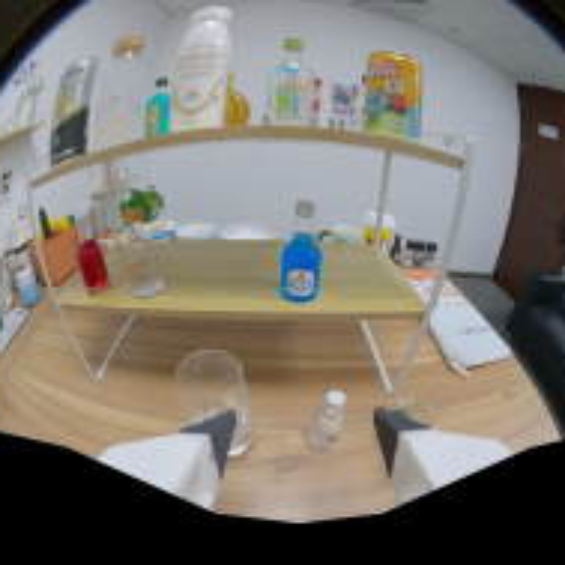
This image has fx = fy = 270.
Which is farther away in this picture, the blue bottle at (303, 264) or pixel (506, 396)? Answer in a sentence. Pixel (506, 396) lies farther out.
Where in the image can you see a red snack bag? I can't see the red snack bag here.
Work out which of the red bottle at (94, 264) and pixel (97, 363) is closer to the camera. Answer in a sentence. The red bottle at (94, 264) is closer to the camera.
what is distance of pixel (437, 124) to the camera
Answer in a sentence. The depth is 162.1 centimetres.
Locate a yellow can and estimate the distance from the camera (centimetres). (393, 94), 16.4 centimetres
